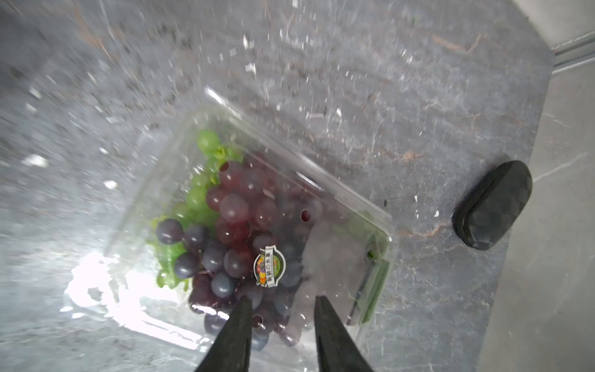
The estimated depth of the sticker from the camera is 14.1 cm.
Side to side, the width of the sticker is about 2.2 cm.
A string stretched from the black oval case @ x=486, y=214 to the sticker @ x=269, y=262 would measure 33.8 cm.
